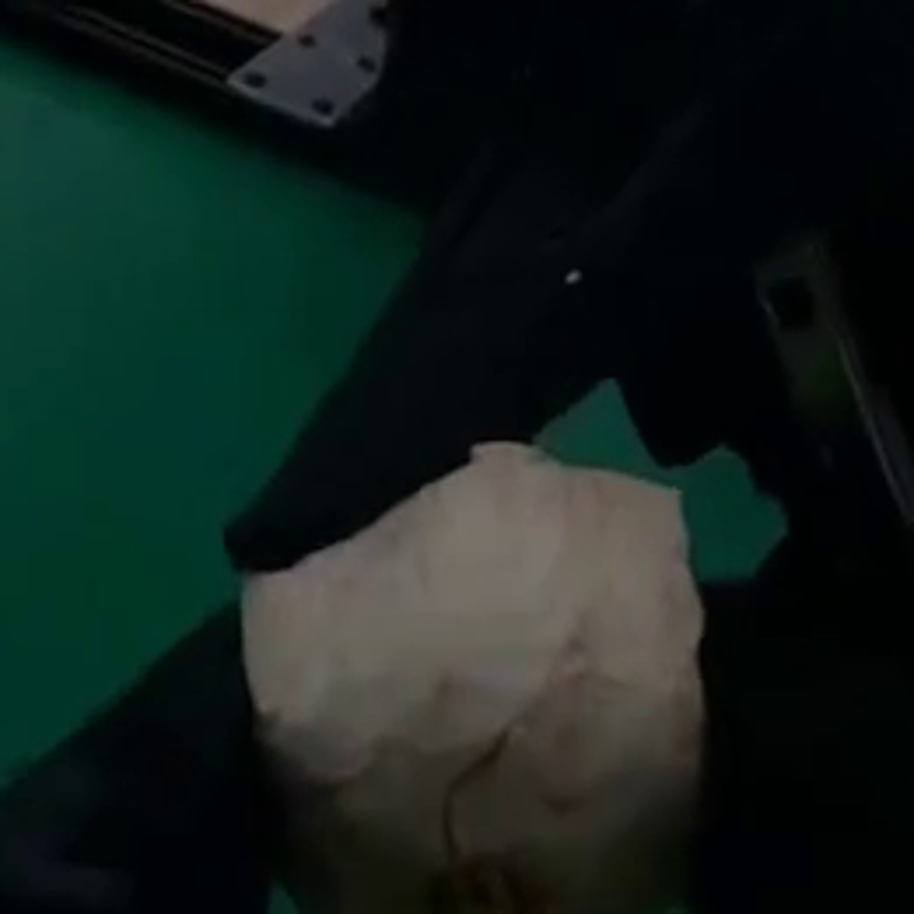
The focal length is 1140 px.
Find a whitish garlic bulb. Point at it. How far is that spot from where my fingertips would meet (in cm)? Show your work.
Where the fingertips would meet: at (477, 663), depth ≈ 11.0 cm
Whitish garlic bulb: at (478, 642), depth ≈ 8.4 cm
Ahead = object depth − fingertip depth = 8.4 − 11.0 = -2.6 cm
Right of the fingertips ≈ -0.2 cm
Down from the fingertips ≈ -0.6 cm
Straight-line distance = √(ahead² + right² + down²) = √((-2.6)² + (-0.2)² + (-0.6)²) = 2.7 cm
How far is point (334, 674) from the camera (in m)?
0.086
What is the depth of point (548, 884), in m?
0.086
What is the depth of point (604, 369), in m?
0.108
